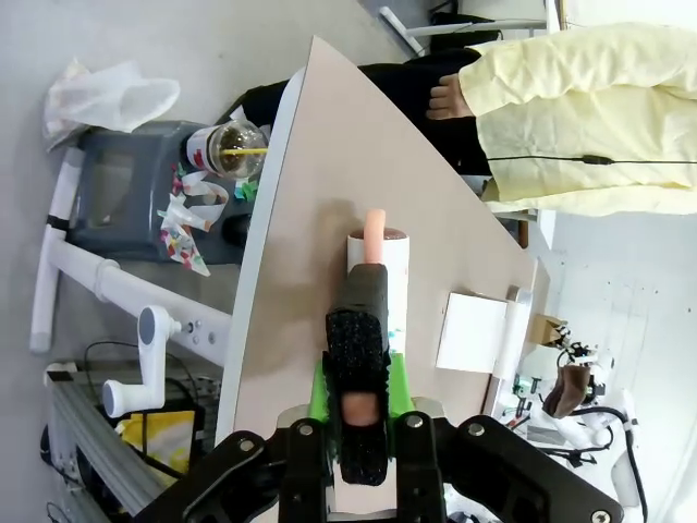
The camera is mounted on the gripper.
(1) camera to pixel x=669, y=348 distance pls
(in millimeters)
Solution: Approx. 3164 millimeters
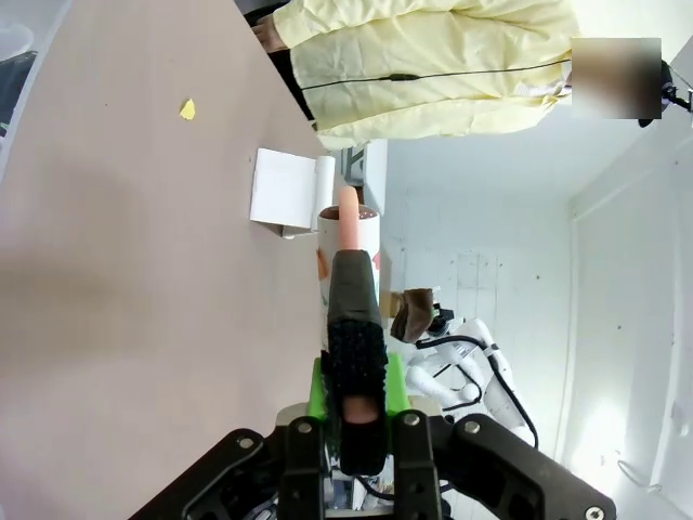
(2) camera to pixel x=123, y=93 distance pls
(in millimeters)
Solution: Approx. 247 millimeters
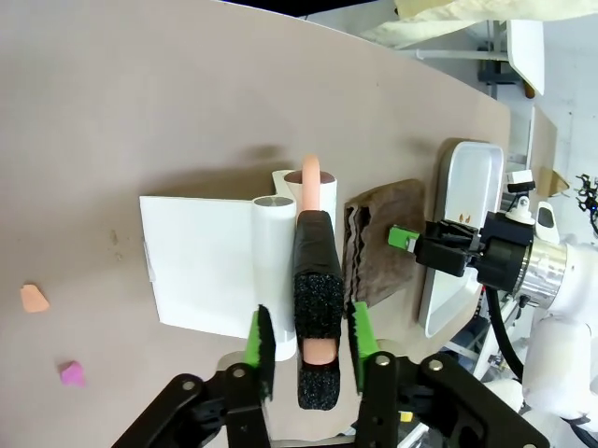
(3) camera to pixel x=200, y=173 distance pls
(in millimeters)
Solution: Approx. 241 millimeters
